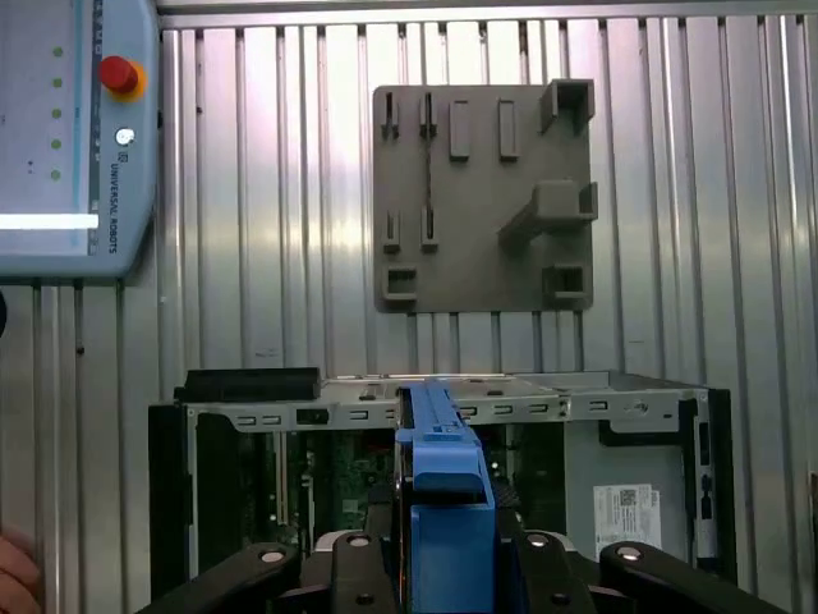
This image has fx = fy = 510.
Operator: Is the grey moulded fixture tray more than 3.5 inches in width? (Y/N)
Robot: Y
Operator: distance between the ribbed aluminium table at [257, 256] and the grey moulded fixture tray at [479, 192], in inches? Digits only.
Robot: 8.7
